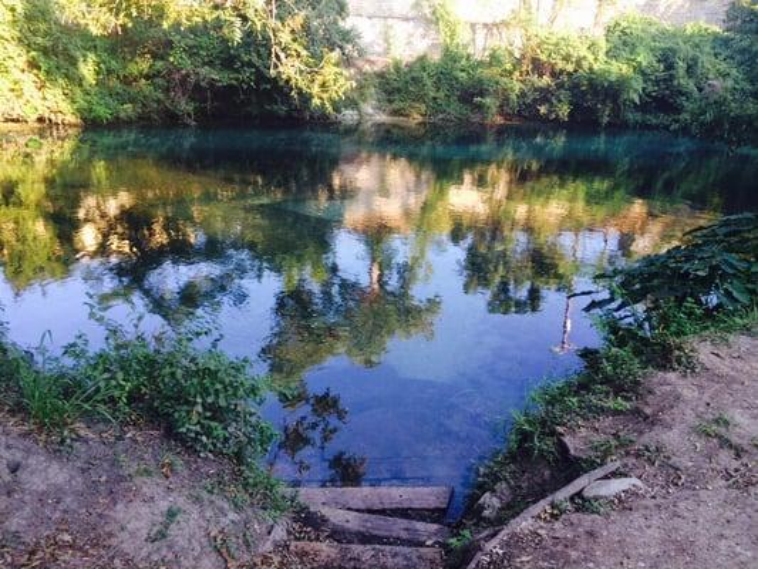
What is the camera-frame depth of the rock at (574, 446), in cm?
516.2
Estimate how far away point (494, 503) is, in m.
5.008
